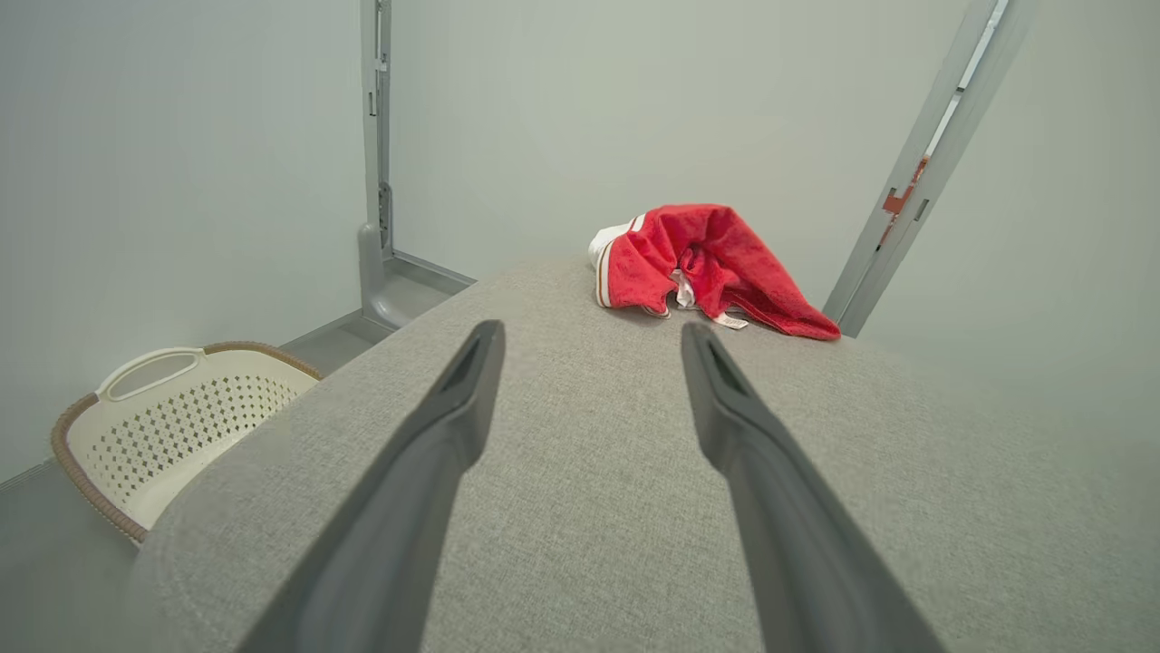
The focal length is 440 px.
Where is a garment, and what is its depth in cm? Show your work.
Pixel: (707, 267)
Edge pixels: (710, 319), (728, 207)
Size in pixels = √((728 - 710)² + (319 - 207)²) = 113 px
True size ≈ 10.9 cm
Distance from the camera = focal length × true size / size in pixels = 440 × 10.9 / 113 = 42.4 cm
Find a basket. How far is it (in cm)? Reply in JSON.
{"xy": [173, 409], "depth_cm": 55.6}
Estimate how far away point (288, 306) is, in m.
0.693
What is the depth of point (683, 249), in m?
0.445
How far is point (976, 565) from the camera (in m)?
0.240
